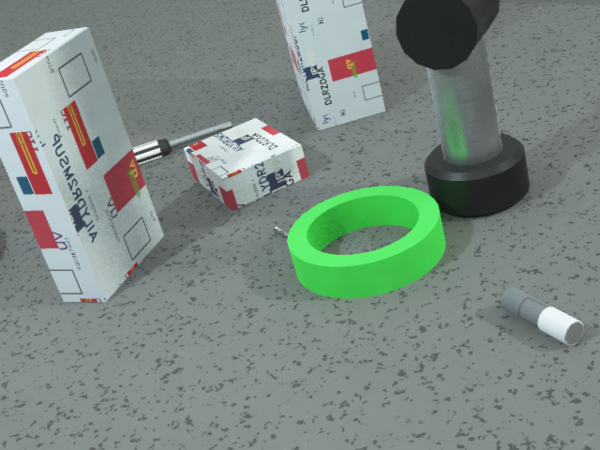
Input: Does the battery at pixel [542, 316] lie beyond 20 centimeters of the camera?
A) Yes
B) No
Output: A
Input: Work out how far the point at [563, 315] is from the screwdriver at pixel [166, 145].
A) 46.7 centimeters
B) 69.2 centimeters
C) 102.7 centimeters
D) 152.3 centimeters
Output: A
Input: farther from camera: the point at [0, 176] than the box at pixel [74, 165]?
A) Yes
B) No
Output: A
Input: Find the depth of the point at [278, 41].
A) 75.0 centimeters
B) 51.1 centimeters
C) 109.9 centimeters
Output: C
Input: Is the distance from the camera to the screwdriver at pixel [166, 145] smaller than the distance from the camera to the point at [563, 315]?
A) No
B) Yes
Output: A
